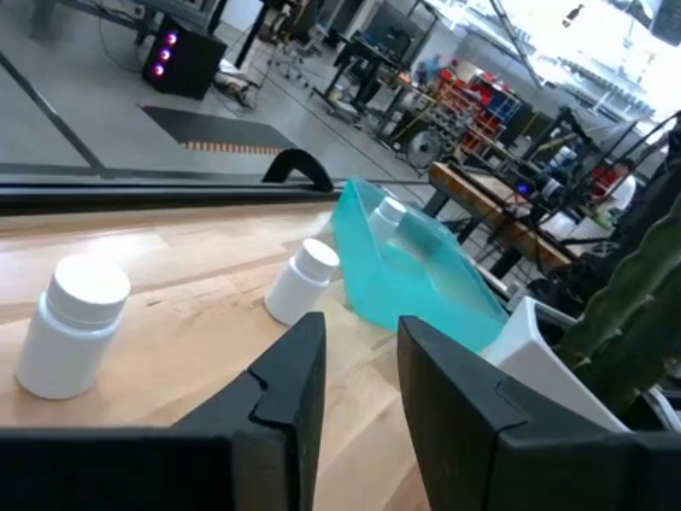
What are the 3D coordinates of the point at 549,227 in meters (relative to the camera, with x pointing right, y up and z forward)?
(0.893, 0.118, 1.990)

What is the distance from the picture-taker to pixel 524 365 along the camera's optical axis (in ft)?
0.995

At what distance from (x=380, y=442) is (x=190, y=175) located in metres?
2.524

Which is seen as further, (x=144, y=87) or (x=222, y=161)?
(x=144, y=87)

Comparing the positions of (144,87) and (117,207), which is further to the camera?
(144,87)

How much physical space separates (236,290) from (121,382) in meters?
0.154

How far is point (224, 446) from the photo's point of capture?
34mm

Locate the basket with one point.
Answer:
[414,270]

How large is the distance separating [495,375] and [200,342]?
0.293 metres

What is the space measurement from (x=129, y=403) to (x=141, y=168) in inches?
93.40

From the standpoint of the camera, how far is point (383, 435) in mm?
367

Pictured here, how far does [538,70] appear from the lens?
5111 mm

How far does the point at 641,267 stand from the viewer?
0.307 m

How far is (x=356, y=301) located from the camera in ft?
1.635

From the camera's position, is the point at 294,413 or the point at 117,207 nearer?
the point at 294,413

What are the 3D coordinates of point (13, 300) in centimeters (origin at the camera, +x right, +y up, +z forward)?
(-20.1, -2.8, 27.3)

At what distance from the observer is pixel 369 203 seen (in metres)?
0.699

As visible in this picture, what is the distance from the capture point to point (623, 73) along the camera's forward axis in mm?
4735
